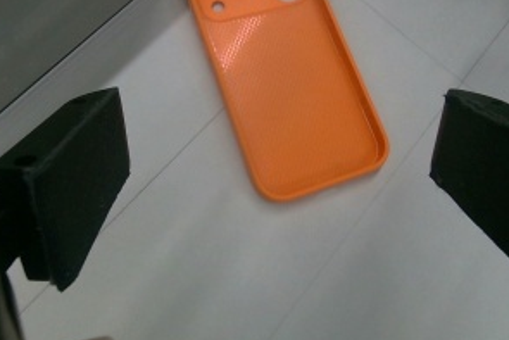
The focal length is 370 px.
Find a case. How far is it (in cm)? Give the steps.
Position in the image: (289, 64)
Edges: (218, 82), (343, 37)
Apparent span = √((343 − 218)² + (82 − 37)²) = 133 px
Physical span ≈ 7.7 cm
Depth = focal length × physical span ÷ apparent span = 370 × 7.7 ÷ 133 = 21.4 cm
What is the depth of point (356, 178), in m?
0.200
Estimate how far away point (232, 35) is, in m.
0.212
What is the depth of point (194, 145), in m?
0.195
